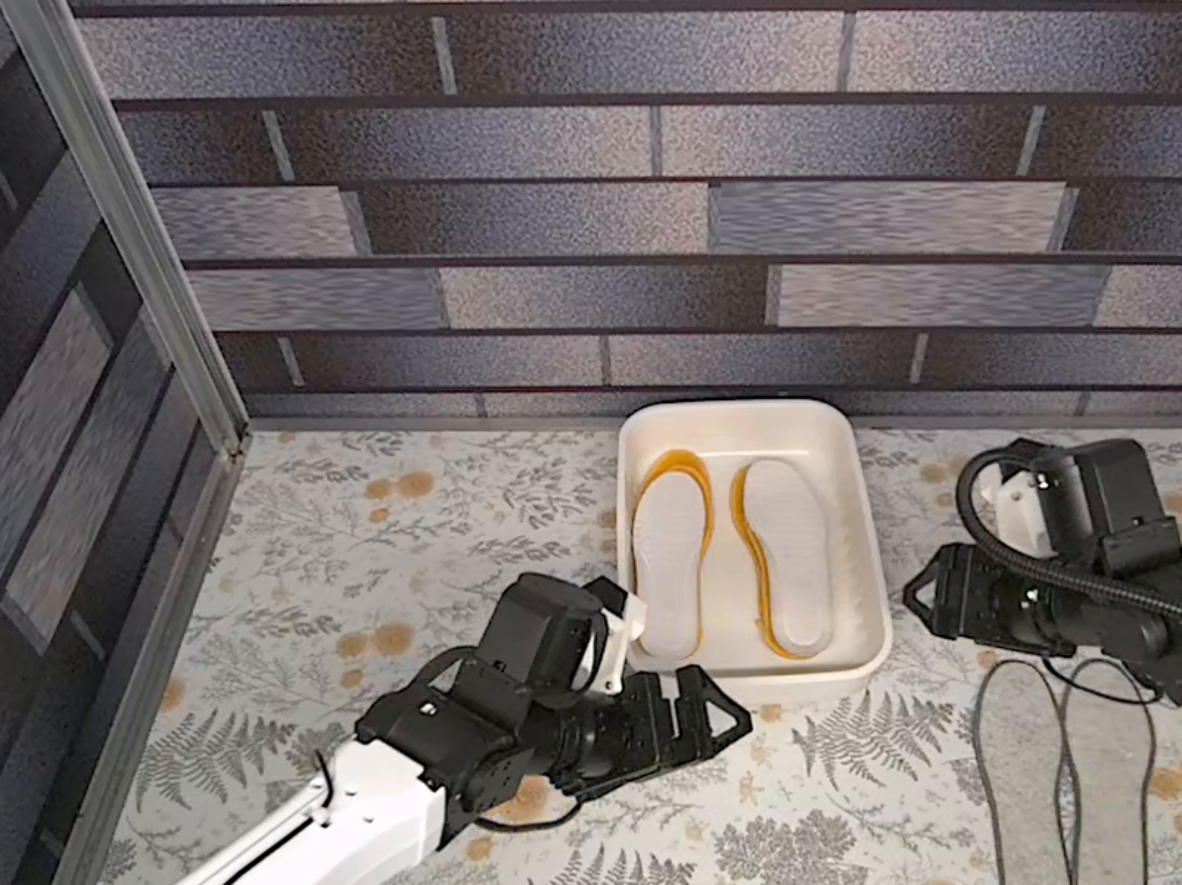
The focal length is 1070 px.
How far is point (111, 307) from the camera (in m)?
1.048
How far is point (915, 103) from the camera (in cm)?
98.8
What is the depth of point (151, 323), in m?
1.115
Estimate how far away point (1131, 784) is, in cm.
95.0
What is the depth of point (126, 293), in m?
1.077
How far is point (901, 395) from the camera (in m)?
1.265
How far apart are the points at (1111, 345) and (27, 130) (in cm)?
108.6
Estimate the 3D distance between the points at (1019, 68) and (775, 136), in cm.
22.4
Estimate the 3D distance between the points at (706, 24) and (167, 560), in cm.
78.5
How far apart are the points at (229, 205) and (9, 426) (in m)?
0.310
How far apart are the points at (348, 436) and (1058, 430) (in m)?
0.818
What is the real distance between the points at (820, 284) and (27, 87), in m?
0.747
